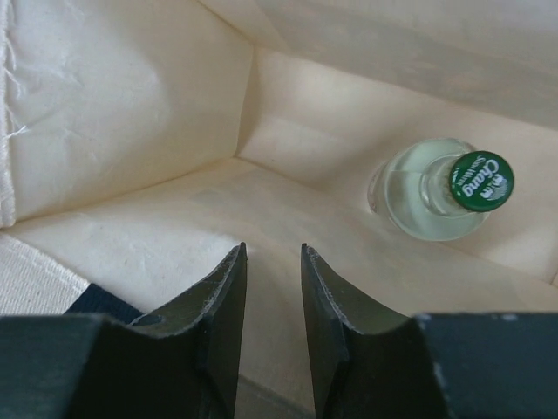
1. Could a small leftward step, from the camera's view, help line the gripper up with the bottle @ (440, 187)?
no
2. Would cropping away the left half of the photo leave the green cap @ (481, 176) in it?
yes
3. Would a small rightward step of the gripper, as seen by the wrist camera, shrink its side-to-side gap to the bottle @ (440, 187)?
yes
